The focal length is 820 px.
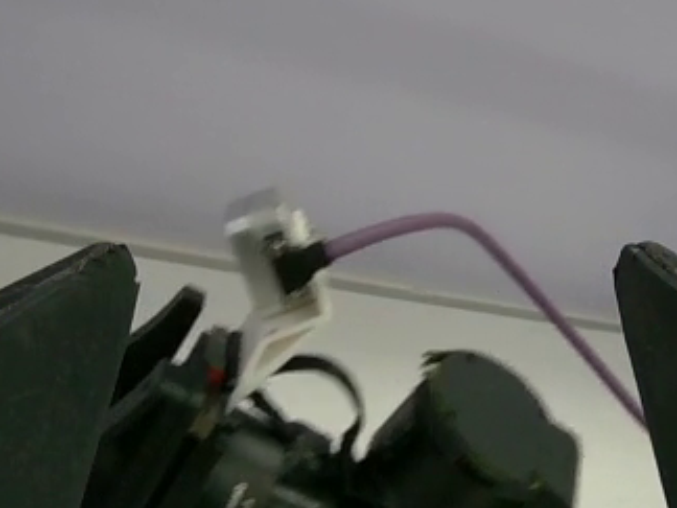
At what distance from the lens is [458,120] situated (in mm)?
807

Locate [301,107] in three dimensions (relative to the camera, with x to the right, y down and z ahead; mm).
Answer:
(-34, -139, 773)

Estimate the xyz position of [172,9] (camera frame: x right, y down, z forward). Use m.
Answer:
(-0.144, -0.211, 0.701)

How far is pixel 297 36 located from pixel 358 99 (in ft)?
0.286

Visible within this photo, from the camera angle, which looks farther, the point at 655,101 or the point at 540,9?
the point at 655,101

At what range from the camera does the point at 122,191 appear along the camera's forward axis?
800 millimetres

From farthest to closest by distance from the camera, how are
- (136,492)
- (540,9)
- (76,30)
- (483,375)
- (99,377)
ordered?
(540,9) > (76,30) > (483,375) > (136,492) > (99,377)

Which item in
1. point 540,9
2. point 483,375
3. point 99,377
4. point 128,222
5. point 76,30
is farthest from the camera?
point 128,222

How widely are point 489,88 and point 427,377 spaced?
556mm

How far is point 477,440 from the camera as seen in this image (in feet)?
0.894

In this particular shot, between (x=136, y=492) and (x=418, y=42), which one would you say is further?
(x=418, y=42)

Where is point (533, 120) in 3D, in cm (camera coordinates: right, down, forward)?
(20.1, -13.7, 82.0)

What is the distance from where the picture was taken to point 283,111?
77.3 cm

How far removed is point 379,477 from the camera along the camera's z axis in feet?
0.962

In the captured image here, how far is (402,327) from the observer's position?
0.840 metres

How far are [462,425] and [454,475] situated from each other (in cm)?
1.6

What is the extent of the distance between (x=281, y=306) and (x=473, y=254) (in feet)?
2.130

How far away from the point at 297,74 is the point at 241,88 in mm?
54

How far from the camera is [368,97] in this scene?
0.777 m

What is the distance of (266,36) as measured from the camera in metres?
0.727

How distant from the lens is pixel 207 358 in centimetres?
29.1

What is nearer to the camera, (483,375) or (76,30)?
(483,375)

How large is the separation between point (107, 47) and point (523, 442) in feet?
1.837
